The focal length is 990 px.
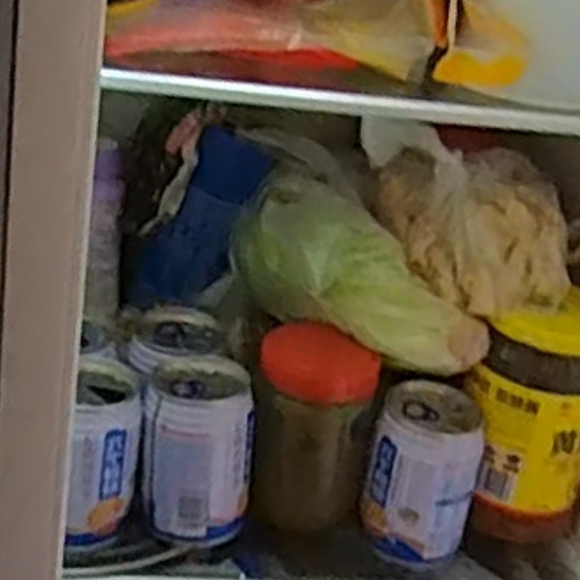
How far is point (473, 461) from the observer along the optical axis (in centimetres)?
59.6

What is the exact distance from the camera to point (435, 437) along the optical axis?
593mm

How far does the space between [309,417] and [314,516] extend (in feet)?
0.213

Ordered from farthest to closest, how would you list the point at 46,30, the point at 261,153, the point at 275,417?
the point at 261,153, the point at 275,417, the point at 46,30

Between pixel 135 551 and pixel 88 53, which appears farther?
pixel 135 551

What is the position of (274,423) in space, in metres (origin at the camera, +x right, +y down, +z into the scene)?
(-0.010, 0.078, 0.592)

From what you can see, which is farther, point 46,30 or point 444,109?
point 444,109

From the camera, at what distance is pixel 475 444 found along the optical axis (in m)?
0.590

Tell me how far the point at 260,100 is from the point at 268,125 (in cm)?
21.9

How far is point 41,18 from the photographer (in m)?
0.343

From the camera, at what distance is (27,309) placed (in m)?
0.391

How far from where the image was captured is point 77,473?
1.779 ft

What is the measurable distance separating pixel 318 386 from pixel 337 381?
0.012m

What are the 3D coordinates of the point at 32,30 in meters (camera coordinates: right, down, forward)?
(-0.092, -0.092, 0.344)

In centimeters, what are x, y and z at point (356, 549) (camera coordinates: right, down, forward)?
(4.1, 15.9, 63.0)

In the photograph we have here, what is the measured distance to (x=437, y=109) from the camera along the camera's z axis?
1.741 feet

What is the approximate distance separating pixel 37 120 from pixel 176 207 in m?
0.371

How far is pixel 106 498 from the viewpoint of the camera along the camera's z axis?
0.558 meters

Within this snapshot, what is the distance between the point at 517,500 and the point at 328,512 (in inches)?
4.50

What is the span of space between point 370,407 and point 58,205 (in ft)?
0.919

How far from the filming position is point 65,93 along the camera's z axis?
1.175 ft

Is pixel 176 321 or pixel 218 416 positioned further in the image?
pixel 176 321

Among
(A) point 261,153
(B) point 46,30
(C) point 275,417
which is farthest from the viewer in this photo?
(A) point 261,153
